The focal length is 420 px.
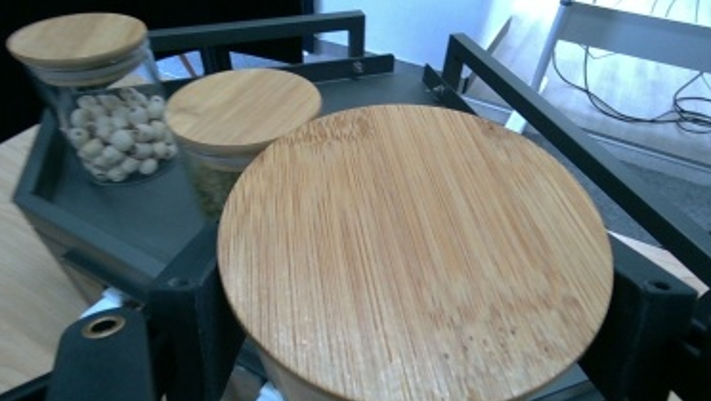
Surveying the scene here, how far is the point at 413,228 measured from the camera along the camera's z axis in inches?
2.39

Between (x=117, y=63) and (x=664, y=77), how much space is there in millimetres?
2360

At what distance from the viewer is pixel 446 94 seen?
0.34 m

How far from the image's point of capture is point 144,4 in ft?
4.11

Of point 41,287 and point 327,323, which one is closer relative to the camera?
point 327,323

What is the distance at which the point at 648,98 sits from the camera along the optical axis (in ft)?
5.86

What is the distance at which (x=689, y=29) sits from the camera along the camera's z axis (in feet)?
4.60

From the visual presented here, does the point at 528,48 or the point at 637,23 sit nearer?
the point at 637,23

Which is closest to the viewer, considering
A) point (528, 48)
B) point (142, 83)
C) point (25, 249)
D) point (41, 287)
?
point (142, 83)

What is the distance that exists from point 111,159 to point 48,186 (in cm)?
4.3

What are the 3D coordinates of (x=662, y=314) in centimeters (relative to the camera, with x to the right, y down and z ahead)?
(4.8, 1.8, 6.4)

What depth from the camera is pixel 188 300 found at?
65 millimetres

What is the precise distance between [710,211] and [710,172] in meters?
0.21

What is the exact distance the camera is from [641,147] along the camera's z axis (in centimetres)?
154.1

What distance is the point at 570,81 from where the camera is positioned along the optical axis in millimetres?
1873

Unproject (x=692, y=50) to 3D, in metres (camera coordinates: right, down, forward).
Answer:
(1.173, -0.522, 1.440)
